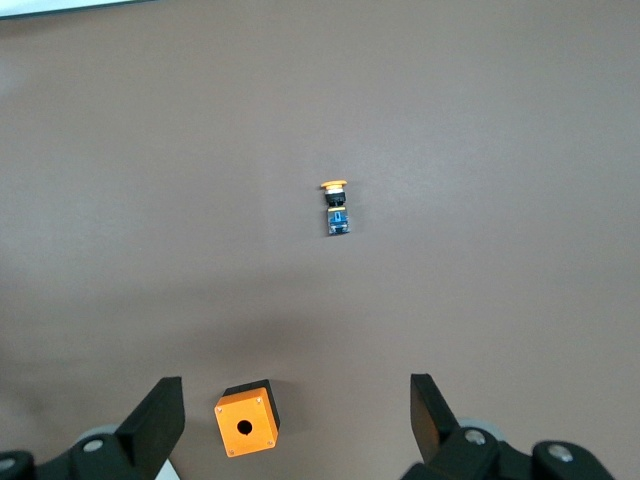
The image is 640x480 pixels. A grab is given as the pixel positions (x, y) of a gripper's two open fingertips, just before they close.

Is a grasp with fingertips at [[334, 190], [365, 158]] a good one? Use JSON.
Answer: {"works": false, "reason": "finger_hits_object"}

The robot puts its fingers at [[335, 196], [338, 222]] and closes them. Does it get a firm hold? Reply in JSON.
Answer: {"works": false, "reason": "too_narrow"}

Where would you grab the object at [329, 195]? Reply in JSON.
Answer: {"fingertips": [[321, 209], [351, 207]]}

